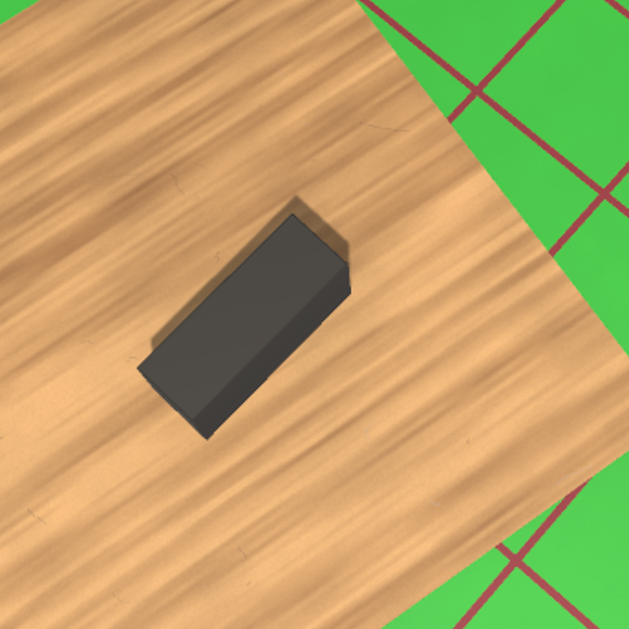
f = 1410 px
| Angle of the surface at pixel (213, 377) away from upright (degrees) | 90° |
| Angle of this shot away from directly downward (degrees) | 14° |
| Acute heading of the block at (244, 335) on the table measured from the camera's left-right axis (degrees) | 46° |
